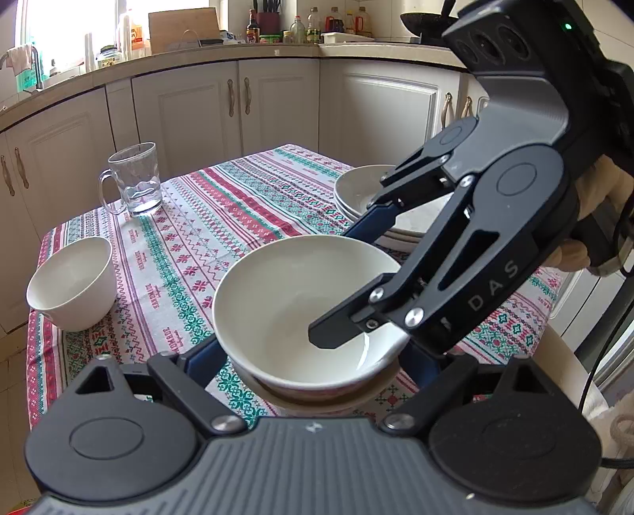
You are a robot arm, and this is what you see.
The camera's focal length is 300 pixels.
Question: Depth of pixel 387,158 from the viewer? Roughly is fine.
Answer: About 100 centimetres

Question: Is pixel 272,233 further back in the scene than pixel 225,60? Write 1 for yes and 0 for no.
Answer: 0

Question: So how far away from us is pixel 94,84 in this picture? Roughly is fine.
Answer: About 56 centimetres

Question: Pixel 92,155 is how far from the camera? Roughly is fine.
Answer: About 69 centimetres

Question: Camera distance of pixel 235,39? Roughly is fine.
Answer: About 110 centimetres

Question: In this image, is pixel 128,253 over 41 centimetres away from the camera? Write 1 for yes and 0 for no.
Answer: 0

